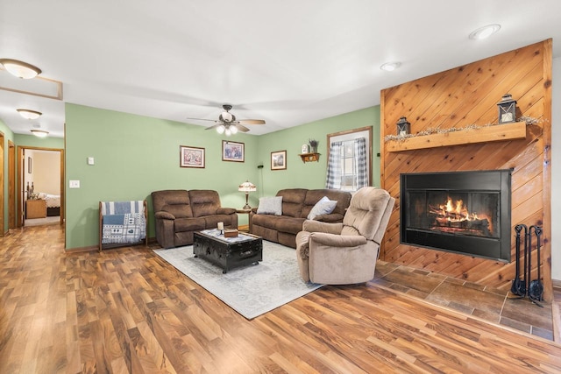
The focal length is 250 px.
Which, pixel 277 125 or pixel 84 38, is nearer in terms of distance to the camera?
pixel 84 38

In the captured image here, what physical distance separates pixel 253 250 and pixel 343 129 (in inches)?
117

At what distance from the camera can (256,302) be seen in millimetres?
2398

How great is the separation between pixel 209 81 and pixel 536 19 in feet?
11.0

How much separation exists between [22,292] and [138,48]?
2815mm

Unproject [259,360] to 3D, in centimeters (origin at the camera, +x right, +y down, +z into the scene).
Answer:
(-13, 113, 163)

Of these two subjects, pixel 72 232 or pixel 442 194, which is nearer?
pixel 442 194

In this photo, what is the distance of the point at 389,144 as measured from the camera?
348cm

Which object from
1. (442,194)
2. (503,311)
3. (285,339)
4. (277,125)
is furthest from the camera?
(277,125)

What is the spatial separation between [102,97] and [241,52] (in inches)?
106

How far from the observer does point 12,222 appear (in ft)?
20.1

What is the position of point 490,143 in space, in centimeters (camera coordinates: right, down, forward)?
(233, -49, 278)

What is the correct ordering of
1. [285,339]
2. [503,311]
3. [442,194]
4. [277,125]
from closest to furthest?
[285,339]
[503,311]
[442,194]
[277,125]

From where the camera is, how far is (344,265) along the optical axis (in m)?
2.70

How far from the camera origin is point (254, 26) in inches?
87.3

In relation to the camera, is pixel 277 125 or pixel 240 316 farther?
pixel 277 125

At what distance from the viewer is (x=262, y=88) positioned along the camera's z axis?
3.62 m

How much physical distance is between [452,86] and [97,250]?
5935mm

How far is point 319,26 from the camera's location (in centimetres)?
222

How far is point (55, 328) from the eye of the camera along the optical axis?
1.98m

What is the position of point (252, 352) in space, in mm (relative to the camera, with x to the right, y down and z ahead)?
(-194, 1129, 1708)

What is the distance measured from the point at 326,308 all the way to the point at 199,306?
3.86 feet

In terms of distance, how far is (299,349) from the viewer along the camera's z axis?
1734 millimetres
